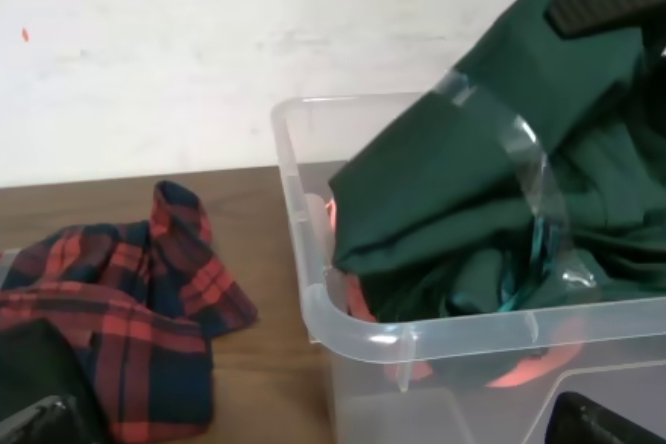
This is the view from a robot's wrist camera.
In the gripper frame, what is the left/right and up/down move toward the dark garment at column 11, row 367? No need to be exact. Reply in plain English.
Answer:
Aligning the claw with the dark garment at column 11, row 367 in the end effector's frame takes 0.15 meters to the left and 0.09 meters down.
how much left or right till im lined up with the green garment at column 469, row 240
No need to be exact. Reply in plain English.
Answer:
From here, 0.07 meters to the right.
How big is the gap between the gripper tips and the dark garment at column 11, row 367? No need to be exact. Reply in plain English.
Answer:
The fingertips are 0.22 meters from the dark garment at column 11, row 367.
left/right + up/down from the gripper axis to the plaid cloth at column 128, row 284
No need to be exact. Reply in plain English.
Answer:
To line the gripper up with the plaid cloth at column 128, row 284 in its own frame, it should move 0.12 meters to the left and 0.10 meters down.
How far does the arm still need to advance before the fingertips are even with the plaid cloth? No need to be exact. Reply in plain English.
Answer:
0.22 meters forward.
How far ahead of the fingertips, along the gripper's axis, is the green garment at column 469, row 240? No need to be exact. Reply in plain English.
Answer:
Around 0.11 meters forward.
